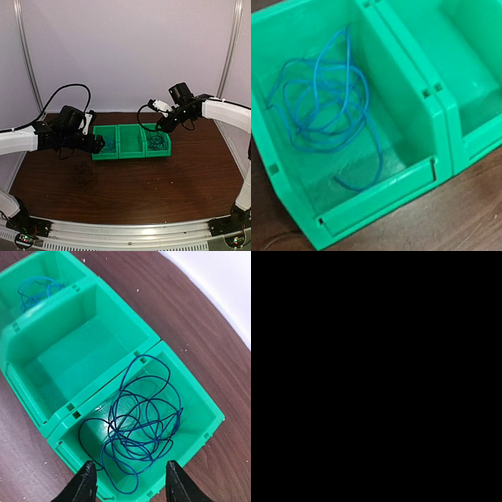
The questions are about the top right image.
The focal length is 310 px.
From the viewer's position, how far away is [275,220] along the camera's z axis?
0.799 feet

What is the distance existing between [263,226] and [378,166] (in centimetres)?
11.3

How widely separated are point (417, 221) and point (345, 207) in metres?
0.075

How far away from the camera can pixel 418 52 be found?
21.7 centimetres

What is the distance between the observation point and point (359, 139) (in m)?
0.273

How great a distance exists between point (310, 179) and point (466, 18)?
223 mm

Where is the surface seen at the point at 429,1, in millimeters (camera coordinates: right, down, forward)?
(57, -134, 312)

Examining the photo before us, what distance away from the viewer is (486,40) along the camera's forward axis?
0.951 ft

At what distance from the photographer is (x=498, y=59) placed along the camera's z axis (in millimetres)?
287

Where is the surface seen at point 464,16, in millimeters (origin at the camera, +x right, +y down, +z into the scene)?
(93, -114, 302)

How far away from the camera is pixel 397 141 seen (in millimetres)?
274

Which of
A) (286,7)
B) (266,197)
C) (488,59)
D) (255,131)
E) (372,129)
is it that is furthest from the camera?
(488,59)

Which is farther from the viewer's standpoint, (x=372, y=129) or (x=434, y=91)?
(x=372, y=129)

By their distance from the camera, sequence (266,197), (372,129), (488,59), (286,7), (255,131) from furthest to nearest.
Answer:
(488,59) > (372,129) > (266,197) > (286,7) > (255,131)

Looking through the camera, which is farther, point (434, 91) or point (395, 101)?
point (395, 101)

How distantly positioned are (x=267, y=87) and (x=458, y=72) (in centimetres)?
18.9

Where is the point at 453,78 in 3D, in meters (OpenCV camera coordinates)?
(0.078, -0.047, 0.302)

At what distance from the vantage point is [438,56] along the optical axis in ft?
1.014

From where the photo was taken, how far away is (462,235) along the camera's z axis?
251mm

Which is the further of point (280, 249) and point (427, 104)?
point (280, 249)

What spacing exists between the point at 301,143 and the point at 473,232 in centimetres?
17.1

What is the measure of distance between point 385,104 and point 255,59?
0.124m

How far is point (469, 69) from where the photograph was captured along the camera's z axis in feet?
1.008
